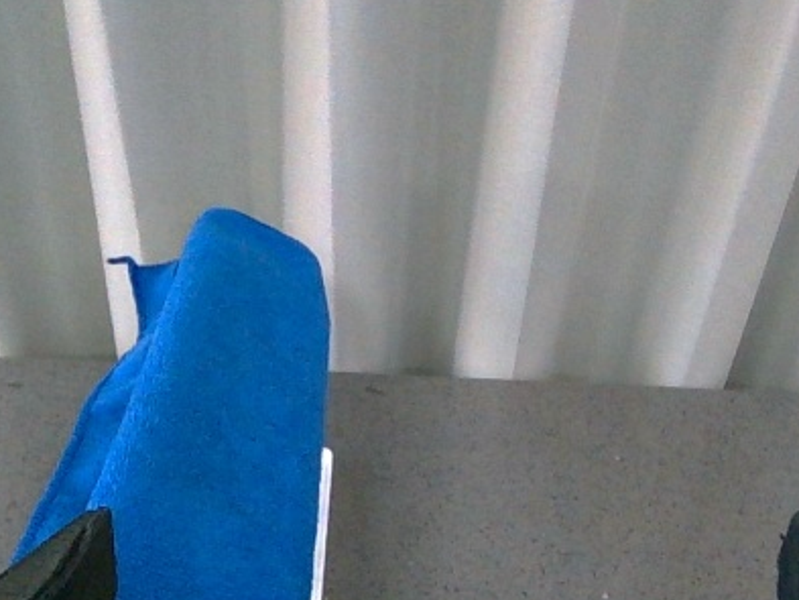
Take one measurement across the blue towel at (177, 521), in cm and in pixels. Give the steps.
True size ≈ 10.7 cm
Edge pixels: (37, 510), (314, 532)
Apparent size = sqrt((314 - 37)^2 + (532 - 510)^2) = 278 px
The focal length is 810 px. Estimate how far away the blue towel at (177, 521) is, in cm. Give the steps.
Depth = focal length * true size / apparent size = 810 * 10.7 / 278 = 31.2 cm
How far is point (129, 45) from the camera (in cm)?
52.9
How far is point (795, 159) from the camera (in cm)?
58.6
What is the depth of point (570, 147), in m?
0.577
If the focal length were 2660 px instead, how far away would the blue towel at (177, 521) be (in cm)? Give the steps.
Depth = focal length * true size / apparent size = 2660 * 10.7 / 278 = 102.4 cm
